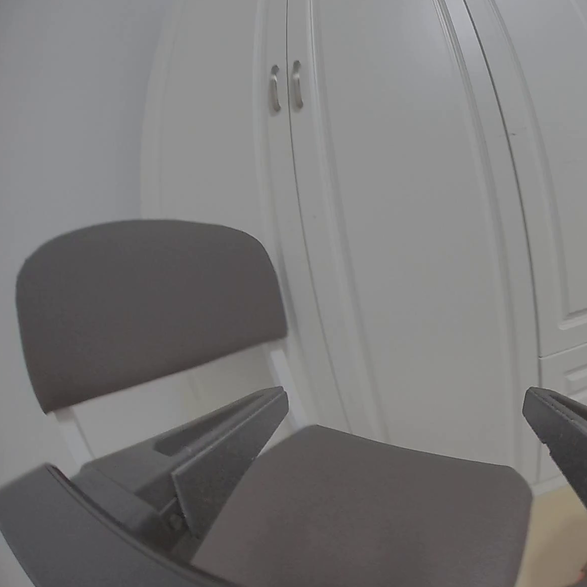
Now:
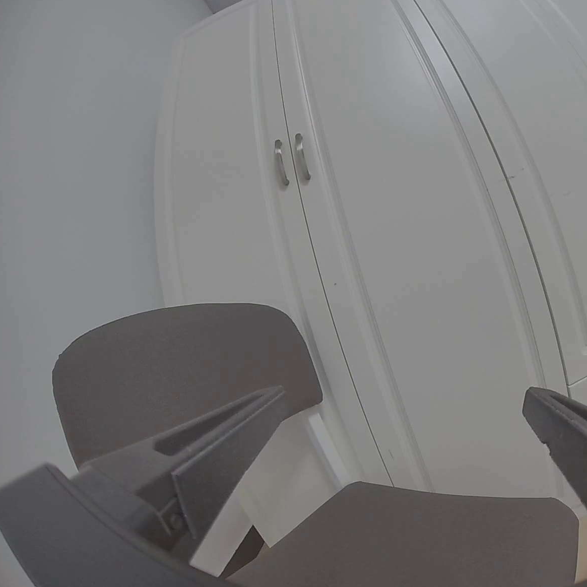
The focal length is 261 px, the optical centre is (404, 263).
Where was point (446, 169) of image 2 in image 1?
[446, 115]
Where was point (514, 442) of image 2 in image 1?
[476, 406]
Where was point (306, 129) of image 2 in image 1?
[306, 58]
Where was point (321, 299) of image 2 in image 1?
[298, 231]
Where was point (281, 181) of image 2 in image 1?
[273, 106]
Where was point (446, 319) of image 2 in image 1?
[423, 267]
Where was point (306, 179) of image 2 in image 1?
[298, 107]
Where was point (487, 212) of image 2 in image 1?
[482, 165]
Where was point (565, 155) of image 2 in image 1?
[572, 125]
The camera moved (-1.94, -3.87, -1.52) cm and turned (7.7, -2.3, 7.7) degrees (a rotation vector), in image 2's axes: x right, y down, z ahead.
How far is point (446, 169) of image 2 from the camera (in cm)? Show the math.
Same point in image 1: (446, 115)
Lens distortion: too large to triangulate
Estimated depth ≈ 48.4 cm
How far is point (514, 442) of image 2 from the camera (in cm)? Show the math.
Same point in image 1: (476, 406)
Lens distortion: too large to triangulate
Estimated depth ≈ 44.1 cm
